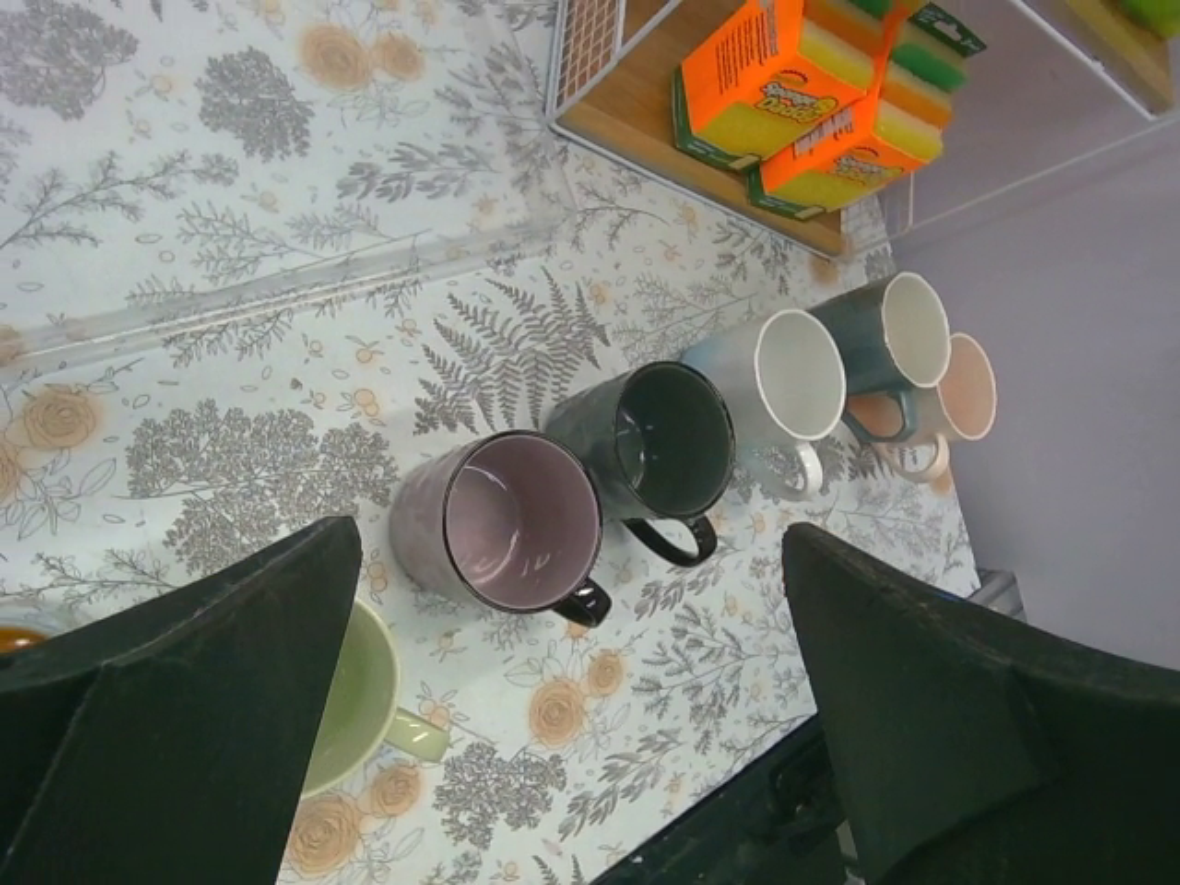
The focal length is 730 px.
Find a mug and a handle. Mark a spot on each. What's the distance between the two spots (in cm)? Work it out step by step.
Mug: at (498, 520), depth ≈ 42.2 cm
Handle: at (703, 530), depth ≈ 42.8 cm
Offset across the image ≈ 12.0 cm
Depth offset = 42.8 − 42.2 = 0.6 cm
Distance = √(offset across the image² + depth offset²) = √(12.0² + 0.6²) = 12.0 cm
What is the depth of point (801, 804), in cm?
53.9
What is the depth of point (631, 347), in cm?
51.2
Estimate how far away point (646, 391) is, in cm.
44.3
